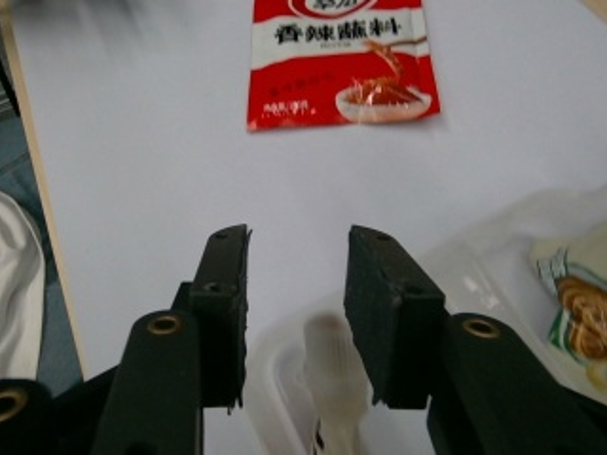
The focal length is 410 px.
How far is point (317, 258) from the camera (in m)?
0.300
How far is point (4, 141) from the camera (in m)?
0.508
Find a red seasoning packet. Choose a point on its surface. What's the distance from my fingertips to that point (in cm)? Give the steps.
Where the fingertips would meet: pixel (290, 251), depth ~ 11.2 cm
Red seasoning packet: pixel (342, 71), depth ~ 34.4 cm
Forward = object depth - fingertip depth = 34.4 - 11.2 = 23.2 cm
Right of the fingertips ~ 6.2 cm
Down from the fingertips ~ -13.7 cm
Straight-line distance = sqrt(forward**2 + right**2 + down**2) = sqrt(23.2**2 + 6.2**2 + (-13.7)**2) = 27.6 cm
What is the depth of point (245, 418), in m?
0.263
